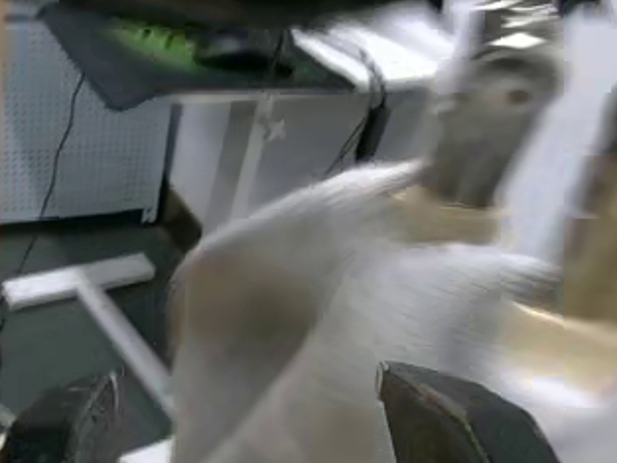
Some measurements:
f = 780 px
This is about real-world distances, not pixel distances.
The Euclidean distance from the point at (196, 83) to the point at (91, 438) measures 0.738 m.
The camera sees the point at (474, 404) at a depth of 0.082 m.
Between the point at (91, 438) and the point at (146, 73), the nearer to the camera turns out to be the point at (91, 438).
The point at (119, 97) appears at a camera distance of 0.728 m.
